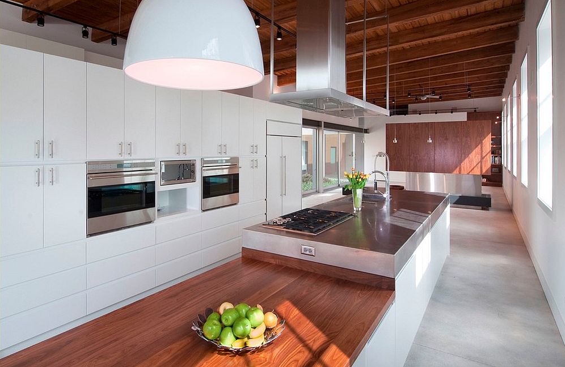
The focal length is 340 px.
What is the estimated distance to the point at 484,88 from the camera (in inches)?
424

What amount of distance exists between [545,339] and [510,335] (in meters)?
0.23

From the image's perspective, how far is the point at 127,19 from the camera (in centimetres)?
435

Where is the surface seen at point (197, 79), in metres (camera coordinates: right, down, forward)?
(-0.37, -0.45, 1.47)

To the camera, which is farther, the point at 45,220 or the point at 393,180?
the point at 393,180

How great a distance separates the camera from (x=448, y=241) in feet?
15.0

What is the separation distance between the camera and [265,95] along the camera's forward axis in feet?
23.6

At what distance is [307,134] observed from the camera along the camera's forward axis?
34.8ft

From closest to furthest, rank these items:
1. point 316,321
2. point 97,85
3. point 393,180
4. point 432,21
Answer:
1. point 316,321
2. point 97,85
3. point 432,21
4. point 393,180

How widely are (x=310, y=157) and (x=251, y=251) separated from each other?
8.67m

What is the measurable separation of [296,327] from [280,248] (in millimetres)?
807

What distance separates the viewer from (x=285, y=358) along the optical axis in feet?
3.79

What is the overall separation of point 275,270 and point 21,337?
2081 millimetres

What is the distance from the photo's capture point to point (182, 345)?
1216 millimetres

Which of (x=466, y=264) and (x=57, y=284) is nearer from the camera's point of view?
(x=57, y=284)

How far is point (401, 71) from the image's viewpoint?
25.0ft

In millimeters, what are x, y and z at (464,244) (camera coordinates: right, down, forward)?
(2787, 940, 5197)

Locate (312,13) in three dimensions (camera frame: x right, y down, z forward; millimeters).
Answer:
(273, -1524, 3056)

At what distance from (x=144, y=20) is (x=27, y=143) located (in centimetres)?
208

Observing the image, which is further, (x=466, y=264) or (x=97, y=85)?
(x=466, y=264)

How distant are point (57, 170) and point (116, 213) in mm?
638

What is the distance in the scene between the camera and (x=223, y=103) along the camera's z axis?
4276 millimetres

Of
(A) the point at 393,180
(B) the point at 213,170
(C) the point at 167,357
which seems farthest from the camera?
(A) the point at 393,180
